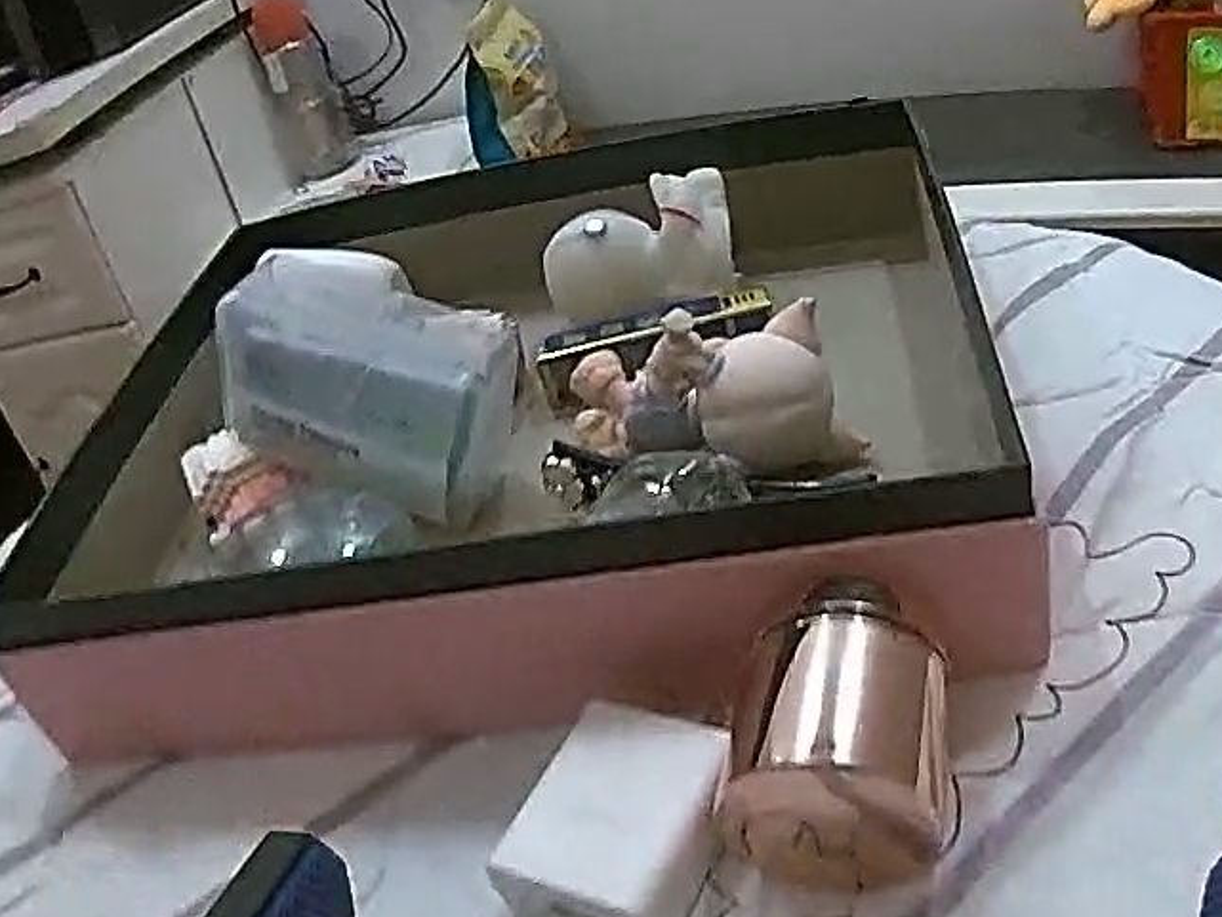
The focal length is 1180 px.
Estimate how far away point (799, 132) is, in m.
0.425
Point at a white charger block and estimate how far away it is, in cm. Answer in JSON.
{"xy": [605, 851], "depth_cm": 23.5}
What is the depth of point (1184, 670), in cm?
26.5
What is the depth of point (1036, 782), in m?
0.250
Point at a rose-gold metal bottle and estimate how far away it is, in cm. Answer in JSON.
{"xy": [839, 792], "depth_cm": 22.0}
